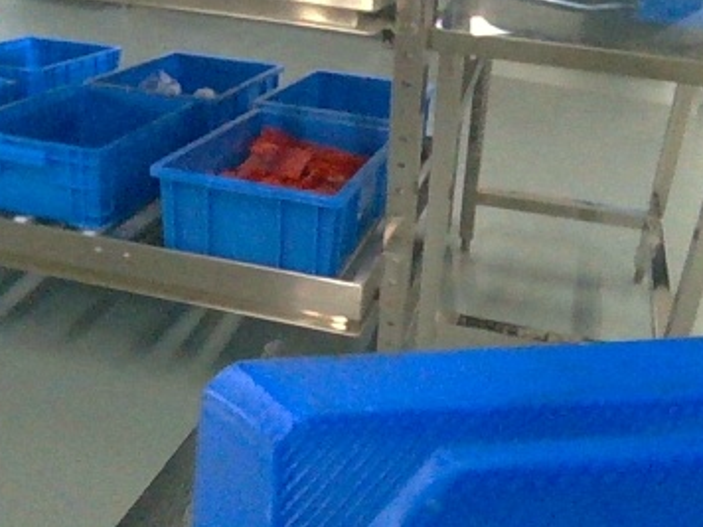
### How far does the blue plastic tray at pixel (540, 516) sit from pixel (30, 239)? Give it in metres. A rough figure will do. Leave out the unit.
1.6

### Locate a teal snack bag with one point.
Not in frame

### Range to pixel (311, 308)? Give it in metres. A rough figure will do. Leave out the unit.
1.4

